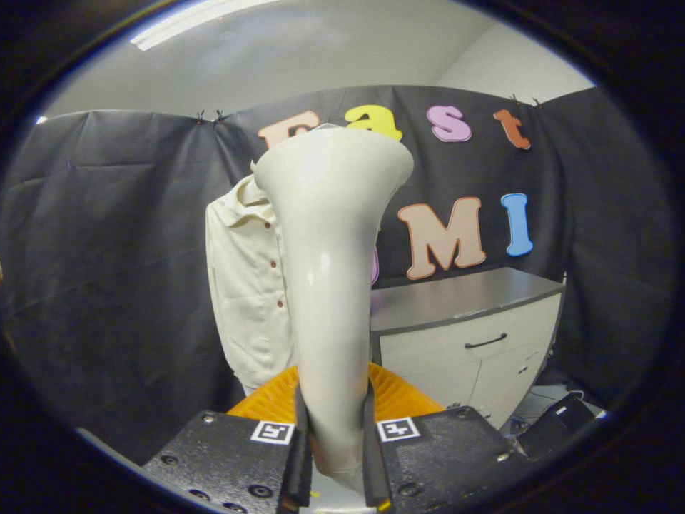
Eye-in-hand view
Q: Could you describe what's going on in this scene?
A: A black gripper holds up a glossy, off-white object with a flared top, seen through a round fisheye view. Behind it are a pale buttoned garment, a low cabinet with a darker top, and a black curtain decorated with colourful letters.
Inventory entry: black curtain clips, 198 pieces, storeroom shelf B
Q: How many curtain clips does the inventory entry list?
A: The entry lists 198 pieces.
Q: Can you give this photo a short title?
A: Gripper Before a Lettered Curtain
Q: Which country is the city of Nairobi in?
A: Nairobi is in Kenya.
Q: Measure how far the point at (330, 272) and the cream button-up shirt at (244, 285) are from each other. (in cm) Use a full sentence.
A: The Euclidean distance from the point at (330, 272) to the cream button-up shirt at (244, 285) measures 50.2 centimeters.
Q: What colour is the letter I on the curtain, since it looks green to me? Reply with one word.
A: Blue
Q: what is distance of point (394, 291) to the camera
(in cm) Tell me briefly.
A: In camera coordinates, point (394, 291) has a depth of 70.4 centimeters.
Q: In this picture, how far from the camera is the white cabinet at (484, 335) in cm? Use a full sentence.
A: The white cabinet at (484, 335) has a depth from the camera of 43.5 centimeters.
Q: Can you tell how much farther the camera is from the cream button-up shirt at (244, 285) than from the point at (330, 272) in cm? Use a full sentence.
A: Relative to the camera, the cream button-up shirt at (244, 285) is deeper than the point at (330, 272) by 43.9 centimeters.
